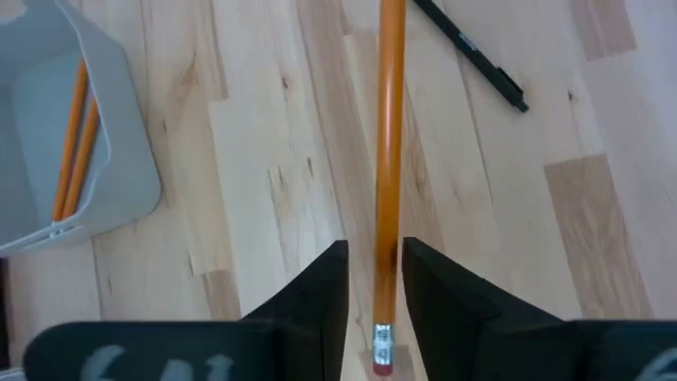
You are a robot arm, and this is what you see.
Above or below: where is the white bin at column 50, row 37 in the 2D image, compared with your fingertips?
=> above
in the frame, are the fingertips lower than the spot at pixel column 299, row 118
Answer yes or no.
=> yes
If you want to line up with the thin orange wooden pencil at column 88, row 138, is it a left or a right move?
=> left
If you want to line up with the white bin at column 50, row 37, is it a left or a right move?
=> left
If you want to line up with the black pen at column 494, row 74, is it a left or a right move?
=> right
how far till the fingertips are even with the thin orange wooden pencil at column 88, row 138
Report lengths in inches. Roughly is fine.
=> 8
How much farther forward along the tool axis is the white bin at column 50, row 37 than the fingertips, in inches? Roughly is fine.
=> 9
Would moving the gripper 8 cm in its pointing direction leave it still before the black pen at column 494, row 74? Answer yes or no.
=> yes
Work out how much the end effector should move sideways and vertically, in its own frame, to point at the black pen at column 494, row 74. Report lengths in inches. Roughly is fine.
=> right by 4, up by 2
